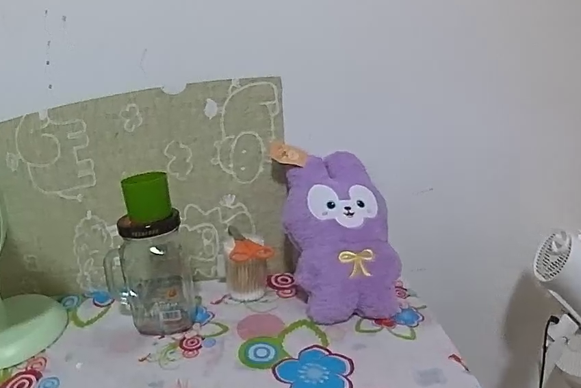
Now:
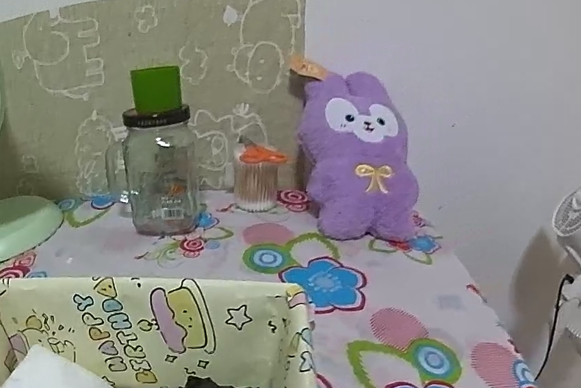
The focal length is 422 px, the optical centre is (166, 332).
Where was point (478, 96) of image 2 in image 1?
[453, 155]
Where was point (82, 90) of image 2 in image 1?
[75, 191]
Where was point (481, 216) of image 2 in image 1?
[465, 270]
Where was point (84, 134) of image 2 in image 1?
[81, 234]
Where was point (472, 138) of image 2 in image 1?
[450, 198]
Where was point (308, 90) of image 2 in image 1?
[290, 178]
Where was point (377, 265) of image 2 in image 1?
[363, 348]
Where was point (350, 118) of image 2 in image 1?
[331, 204]
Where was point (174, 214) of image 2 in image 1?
[172, 316]
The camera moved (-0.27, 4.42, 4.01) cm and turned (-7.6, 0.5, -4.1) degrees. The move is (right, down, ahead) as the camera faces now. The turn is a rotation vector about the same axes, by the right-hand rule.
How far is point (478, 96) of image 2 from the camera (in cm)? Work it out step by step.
In image 1: (453, 155)
Lens distortion: too large to triangulate
Depth ≈ 40.5 cm
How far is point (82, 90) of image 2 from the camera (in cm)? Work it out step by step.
In image 1: (75, 191)
Lens distortion: too large to triangulate
Depth ≈ 49.4 cm
